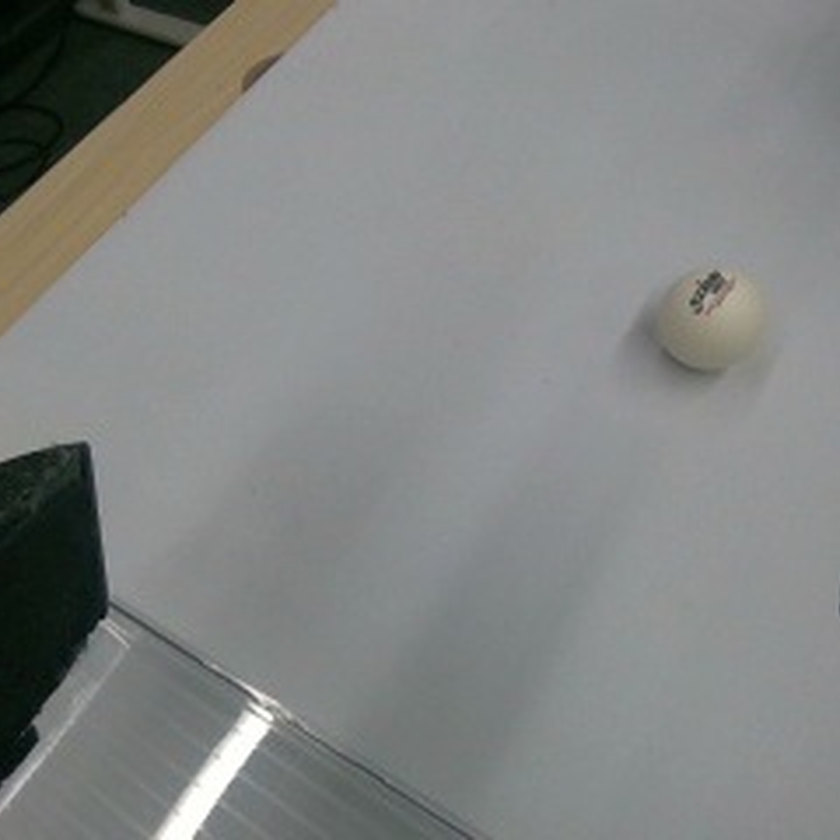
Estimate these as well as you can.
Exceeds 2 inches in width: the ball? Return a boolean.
False
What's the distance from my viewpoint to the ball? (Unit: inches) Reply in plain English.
Its depth is about 11 inches.
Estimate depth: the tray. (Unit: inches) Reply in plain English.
About 10 inches from the camera.
